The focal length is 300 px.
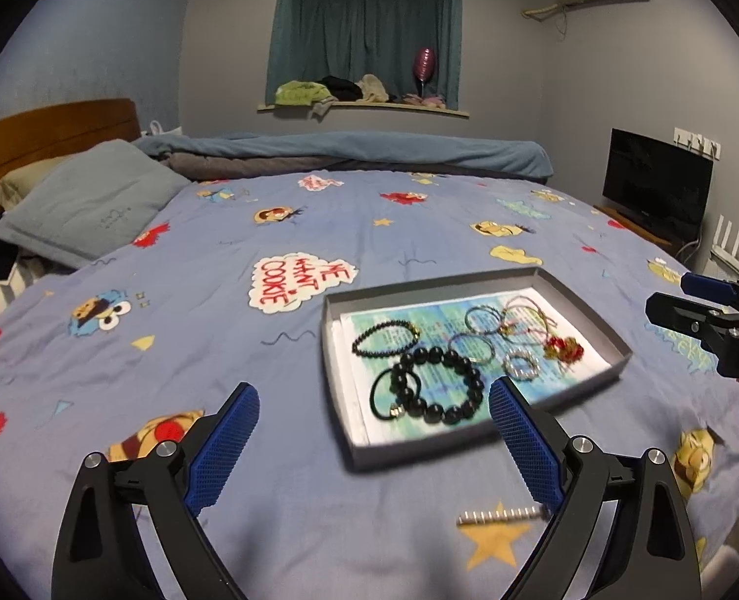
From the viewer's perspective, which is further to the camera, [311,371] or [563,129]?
[563,129]

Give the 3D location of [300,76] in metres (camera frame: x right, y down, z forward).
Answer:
(-0.595, -1.908, 2.012)

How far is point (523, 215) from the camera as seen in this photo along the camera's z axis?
0.691 m

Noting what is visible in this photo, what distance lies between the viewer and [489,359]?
11.04 inches

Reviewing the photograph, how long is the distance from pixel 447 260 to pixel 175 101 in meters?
2.365

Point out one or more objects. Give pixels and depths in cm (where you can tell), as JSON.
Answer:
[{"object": "TV", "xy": [657, 184]}, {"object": "silver bead strand", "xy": [498, 515]}, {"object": "silver bead ring", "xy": [520, 365]}, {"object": "blue cartoon-print sheet", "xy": [228, 350], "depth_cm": 28.8}, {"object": "large black bead bracelet", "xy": [439, 387]}, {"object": "folded blanket", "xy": [375, 154], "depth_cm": 108.1}]

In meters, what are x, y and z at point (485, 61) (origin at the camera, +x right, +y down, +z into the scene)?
(0.917, -1.913, 1.721)

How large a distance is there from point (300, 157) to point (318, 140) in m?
0.101

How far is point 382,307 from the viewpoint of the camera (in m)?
0.349

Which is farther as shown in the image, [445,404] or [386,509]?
[445,404]

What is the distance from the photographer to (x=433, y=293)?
1.165ft

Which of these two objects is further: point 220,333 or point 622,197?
point 622,197

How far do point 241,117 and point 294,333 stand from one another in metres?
2.222

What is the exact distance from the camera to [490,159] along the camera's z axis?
1.096m

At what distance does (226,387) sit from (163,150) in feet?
3.957

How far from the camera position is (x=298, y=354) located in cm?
29.0

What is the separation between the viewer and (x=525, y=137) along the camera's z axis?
2094 mm

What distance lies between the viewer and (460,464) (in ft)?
0.619
